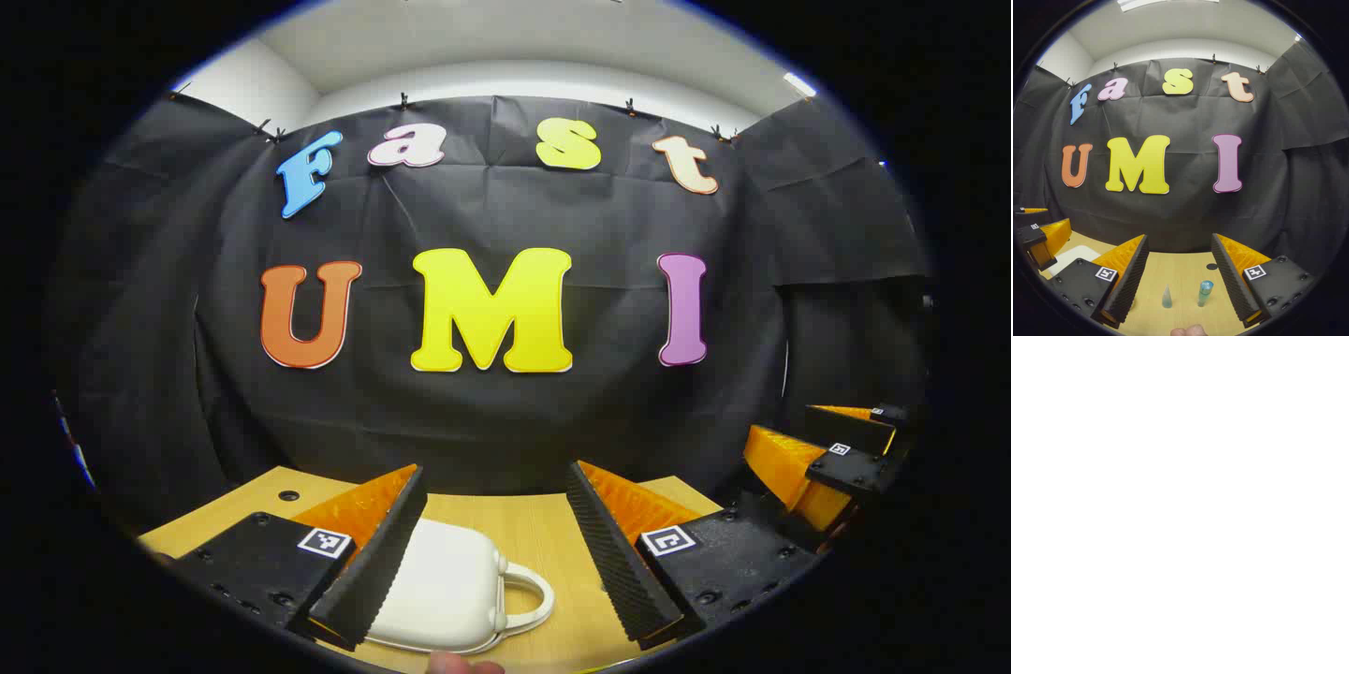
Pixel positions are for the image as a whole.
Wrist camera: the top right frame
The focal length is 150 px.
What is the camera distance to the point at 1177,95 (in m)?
0.812

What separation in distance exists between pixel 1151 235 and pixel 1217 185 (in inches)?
17.58

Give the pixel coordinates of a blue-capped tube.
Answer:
(1205, 292)

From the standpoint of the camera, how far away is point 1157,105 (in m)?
0.808

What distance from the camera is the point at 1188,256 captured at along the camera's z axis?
634 mm

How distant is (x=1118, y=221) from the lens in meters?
0.700

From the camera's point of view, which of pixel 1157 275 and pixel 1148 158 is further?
pixel 1148 158

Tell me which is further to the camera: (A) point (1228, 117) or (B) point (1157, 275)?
(A) point (1228, 117)

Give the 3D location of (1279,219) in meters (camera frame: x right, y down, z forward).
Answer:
(0.632, 0.371, 0.735)

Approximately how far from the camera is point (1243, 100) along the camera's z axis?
0.809 meters

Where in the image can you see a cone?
[1167, 297]

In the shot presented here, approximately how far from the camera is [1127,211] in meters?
0.699

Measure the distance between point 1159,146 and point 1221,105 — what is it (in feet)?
1.534

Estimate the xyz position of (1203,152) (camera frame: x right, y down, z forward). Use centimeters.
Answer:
(10.8, -8.4, 71.3)

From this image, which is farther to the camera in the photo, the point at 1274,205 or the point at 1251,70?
the point at 1251,70

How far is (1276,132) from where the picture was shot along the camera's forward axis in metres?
0.823

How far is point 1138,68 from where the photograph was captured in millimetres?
850

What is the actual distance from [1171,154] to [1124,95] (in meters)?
0.589

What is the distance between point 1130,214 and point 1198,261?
44.3cm
